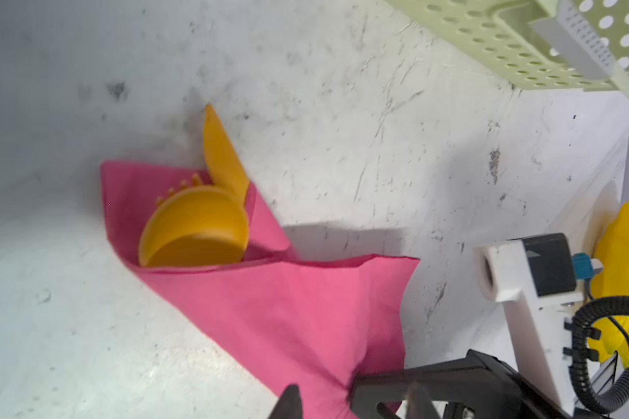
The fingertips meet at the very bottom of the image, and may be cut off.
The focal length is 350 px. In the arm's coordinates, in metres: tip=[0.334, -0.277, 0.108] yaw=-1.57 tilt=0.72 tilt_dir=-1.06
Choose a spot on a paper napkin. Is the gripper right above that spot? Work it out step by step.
Paper napkin: pixel (299, 310)
Going straight down, the gripper lands at: (245, 310)
Offset right in the image: about 0.027 m
Offset up in the image: about -0.007 m
Image right, in the arm's axes = (cos(yaw), sin(yaw)) = (cos(-1.57), sin(-1.57)) = (0.001, -1.000)
Image up, in the arm's axes = (-sin(yaw), cos(yaw)) = (1.000, 0.001)
Move = offset right * image right + offset up * image up = 0.027 * (0.001, -1.000) + (-0.007) * (1.000, 0.001) = (-0.007, -0.027) m
Goal = tip + move = (0.334, -0.277) + (-0.007, -0.027) = (0.327, -0.304) m
Length of the move = sqrt((-0.007)^2 + (-0.027)^2) = 0.028 m
Lined up (within 0.02 m)? 0.028 >= 0.02, so no
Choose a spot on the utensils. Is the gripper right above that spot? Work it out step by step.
Utensils: pixel (195, 222)
Going straight down, the gripper lands at: (245, 310)
Offset right in the image: about -0.019 m
Offset up in the image: about 0.039 m
Image right, in the arm's axes = (cos(yaw), sin(yaw)) = (cos(-1.57), sin(-1.57)) = (0.001, -1.000)
Image up, in the arm's axes = (-sin(yaw), cos(yaw)) = (1.000, 0.001)
Move = offset right * image right + offset up * image up = -0.019 * (0.001, -1.000) + 0.039 * (1.000, 0.001) = (0.039, 0.019) m
Goal = tip + move = (0.334, -0.277) + (0.039, 0.019) = (0.373, -0.258) m
Length of the move = sqrt(0.039^2 + 0.019^2) = 0.043 m
Lined up (within 0.02 m)? 0.043 >= 0.02, so no
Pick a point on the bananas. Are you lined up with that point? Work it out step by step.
Bananas: pixel (628, 277)
Going straight down, the gripper lands at: (245, 310)
Offset right in the image: about 0.438 m
Offset up in the image: about -0.068 m (as if seen from straight overhead; perspective puts the point's pixel above the landing spot)
Image right, in the arm's axes = (cos(yaw), sin(yaw)) = (cos(-1.57), sin(-1.57)) = (0.001, -1.000)
Image up, in the arm's axes = (-sin(yaw), cos(yaw)) = (1.000, 0.001)
Move = offset right * image right + offset up * image up = 0.438 * (0.001, -1.000) + (-0.068) * (1.000, 0.001) = (-0.068, -0.438) m
Goal = tip + move = (0.334, -0.277) + (-0.068, -0.438) = (0.266, -0.715) m
Length of the move = sqrt((-0.068)^2 + (-0.438)^2) = 0.443 m
Lined up (within 0.02 m)? 0.443 >= 0.02, so no
